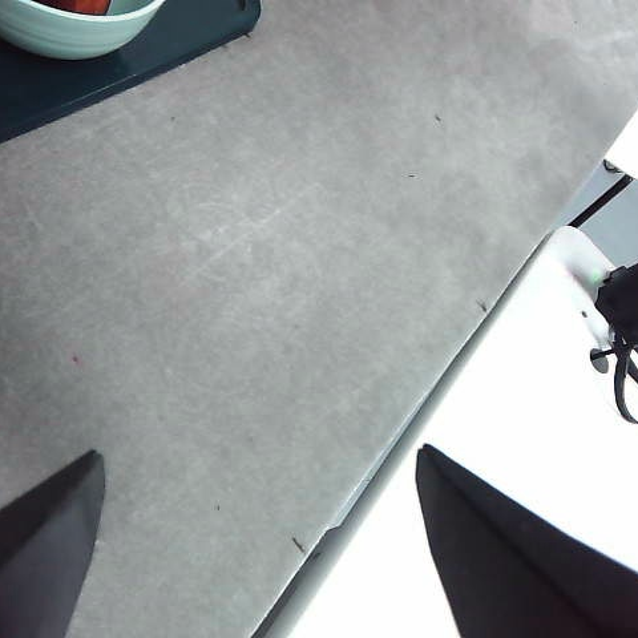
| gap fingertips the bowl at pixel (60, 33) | 255 millimeters |
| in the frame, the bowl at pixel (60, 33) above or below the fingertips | above |
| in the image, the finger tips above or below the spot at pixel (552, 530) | above |
